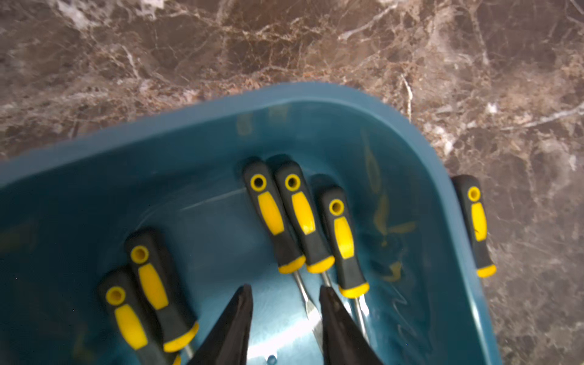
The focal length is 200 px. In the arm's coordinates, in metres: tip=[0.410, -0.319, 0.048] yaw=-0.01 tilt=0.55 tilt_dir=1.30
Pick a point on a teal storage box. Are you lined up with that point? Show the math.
Teal storage box: pixel (161, 188)
Going straight down, the gripper lands at: (278, 273)
Gap right in the image ≈ -0.064 m
Gap up in the image ≈ 0.048 m
Image right, in the arm's axes = (cos(yaw), sin(yaw)) = (cos(-0.01), sin(-0.01)) = (1.000, -0.010)
Image up, in the arm's axes = (-sin(yaw), cos(yaw)) = (0.010, 1.000)
Move = gap right × image right + gap up × image up = -0.064 × (1.000, -0.010) + 0.048 × (0.010, 1.000) = (-0.064, 0.049) m
Target = tip + move = (0.410, -0.319) + (-0.064, 0.049) = (0.346, -0.270) m
Length of the move = √((-0.064)² + 0.049²) = 0.081 m
Lined up (within 0.02 m)? 0.081 ≥ 0.02, so no
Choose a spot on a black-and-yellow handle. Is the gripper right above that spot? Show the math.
Black-and-yellow handle: pixel (467, 186)
Going straight down, the gripper lands at: (278, 273)
Gap right in the image ≈ 0.118 m
Gap up in the image ≈ 0.048 m
Image right, in the arm's axes = (cos(yaw), sin(yaw)) = (cos(-0.01), sin(-0.01)) = (1.000, -0.010)
Image up, in the arm's axes = (-sin(yaw), cos(yaw)) = (0.010, 1.000)
Move = gap right × image right + gap up × image up = 0.118 × (1.000, -0.010) + 0.048 × (0.010, 1.000) = (0.118, 0.047) m
Target = tip + move = (0.410, -0.319) + (0.118, 0.047) = (0.528, -0.272) m
Length of the move = √(0.118² + 0.047²) = 0.127 m
Lined up (within 0.02 m)? 0.127 ≥ 0.02, so no
